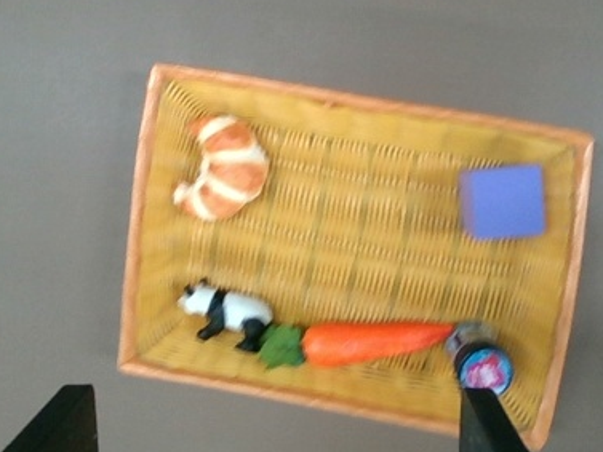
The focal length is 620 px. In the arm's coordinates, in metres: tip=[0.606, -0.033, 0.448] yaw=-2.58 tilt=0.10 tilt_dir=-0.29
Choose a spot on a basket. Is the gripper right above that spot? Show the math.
Basket: pixel (352, 235)
Going straight down, the gripper lands at: (337, 246)
Offset right in the picture ≈ 0.016 m
Offset up in the picture ≈ 0.012 m
Picture right, in the arm's axes = (cos(yaw), sin(yaw)) = (cos(-2.58), sin(-2.58)) = (-0.846, -0.533)
Picture up, in the arm's axes = (-sin(yaw), cos(yaw)) = (0.533, -0.846)
Move = offset right × picture right + offset up × picture up = 0.016 × (-0.846, -0.533) + 0.012 × (0.533, -0.846) = (-0.007, -0.019) m
Goal = tip + move = (0.606, -0.033) + (-0.007, -0.019) = (0.599, -0.052) m
Length of the move = √((-0.007)² + (-0.019)²) = 0.02025 m
Lined up (within 0.02 m)? 0.02025 ≥ 0.02, so no
